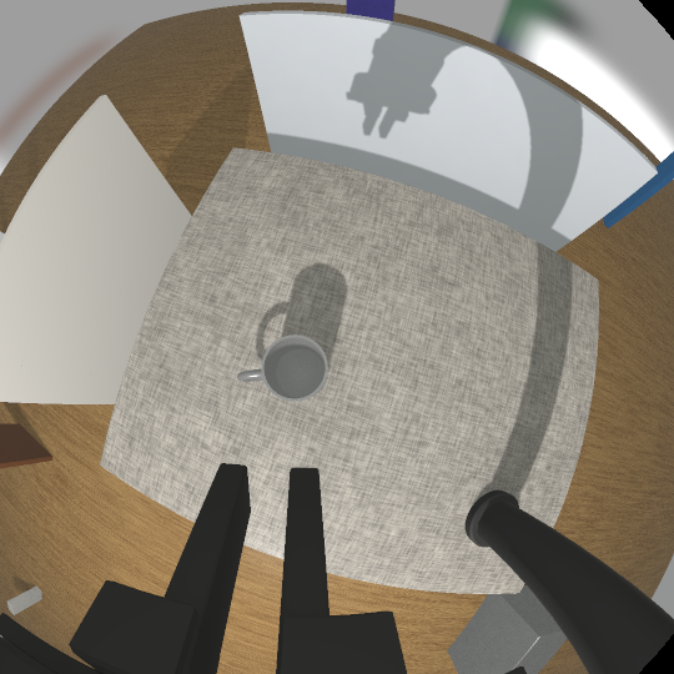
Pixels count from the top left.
Operator: To center the gripper on point (489, 477), go left or right? Reply in plain English.
Robot: To bring the tool in line with point (489, 477), nudge it right.
Operator: Is the gripper going to be short of the mug even after moving 70 centimetres in the direction it points? Reply YES or NO.
Robot: NO
Operator: Which way should you move, and how far in each direction, so you point directly at point (498, 477)? Reply in plain English.
Robot: The alignment correction needed for point (498, 477) in the gripper's own frame is 30.2 centimetres right and 19.3 centimetres down.
Operator: How far would the fingers have to move in a straight line to touch point (302, 402)? Reply in plain English.
Robot: The distance separating point (302, 402) from the fingertips is 28.9 centimetres.
Operator: Teleop question: on the wrist feed, do I drive up or down to aim at point (489, 477)? Reply in plain English.
Robot: Judging by the wrist camera, the tool tip reaches alignment with point (489, 477) by moving down.
